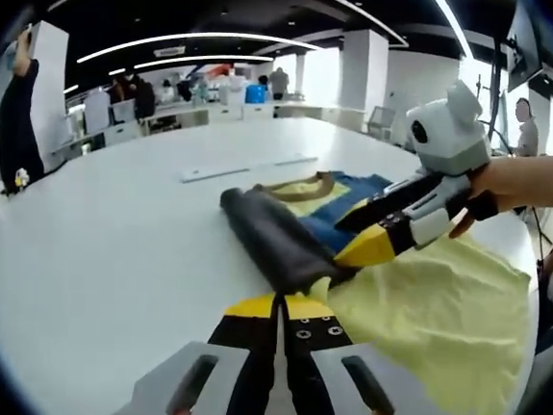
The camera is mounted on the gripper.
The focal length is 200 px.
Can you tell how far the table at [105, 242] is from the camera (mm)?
~192 mm
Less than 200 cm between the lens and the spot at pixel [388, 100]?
No
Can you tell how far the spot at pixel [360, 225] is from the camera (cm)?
~19.6 cm
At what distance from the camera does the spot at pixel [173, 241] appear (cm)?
~20.9 cm
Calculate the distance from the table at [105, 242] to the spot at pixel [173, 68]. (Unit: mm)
~6247 mm
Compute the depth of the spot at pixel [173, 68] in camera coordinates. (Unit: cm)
~422.2 cm
